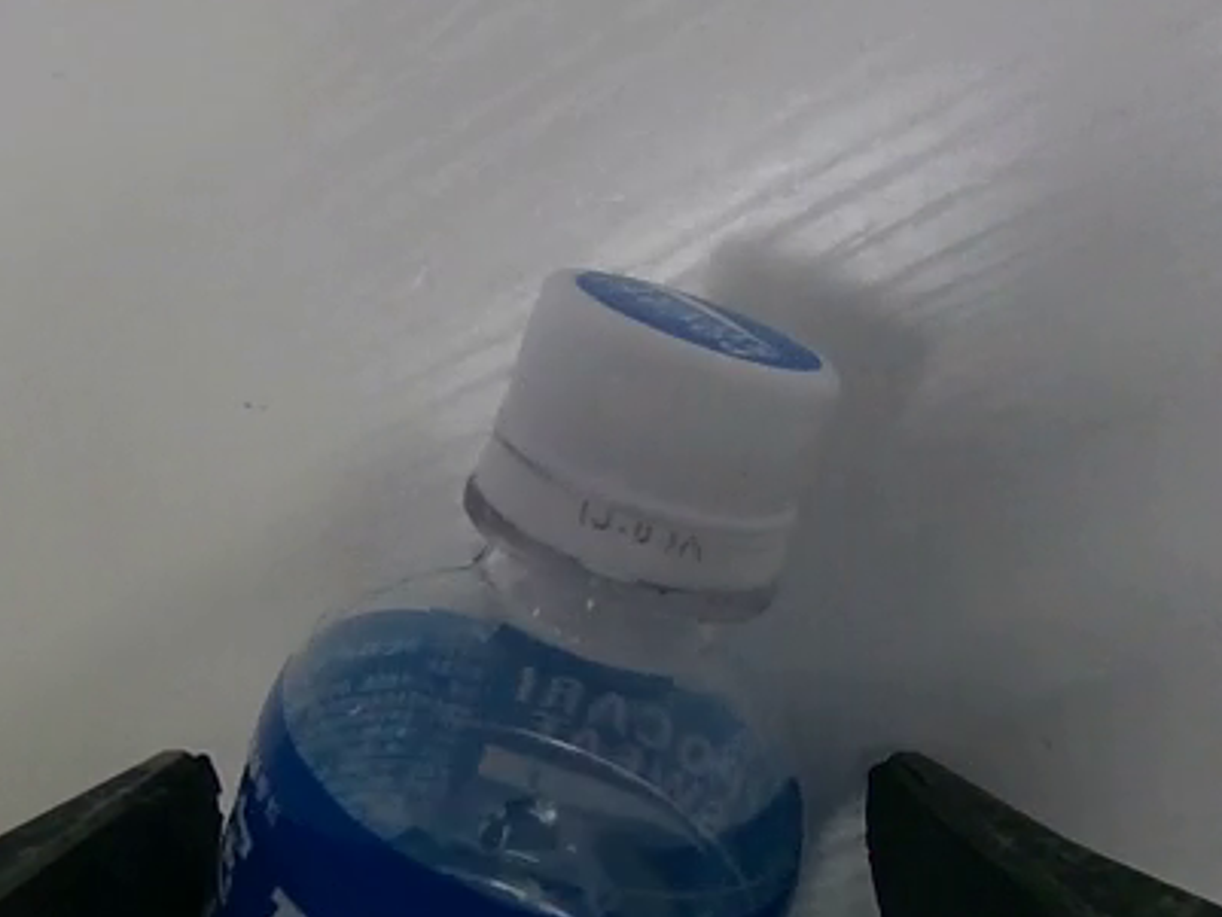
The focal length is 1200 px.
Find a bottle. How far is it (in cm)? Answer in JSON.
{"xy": [510, 854], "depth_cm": 10.5}
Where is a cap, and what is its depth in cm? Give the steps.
Pixel: (659, 421)
Edges: (512, 385), (800, 492)
Apparent span = sqrt((800 - 512)^2 + (492 - 385)^2) = 307 px
Physical span: about 3.1 cm
Distance = focal length * physical span / apparent span = 1200 * 3.1 / 307 = 12.1 cm
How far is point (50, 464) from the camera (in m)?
0.188
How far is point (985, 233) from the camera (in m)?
0.127
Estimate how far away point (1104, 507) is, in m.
0.132
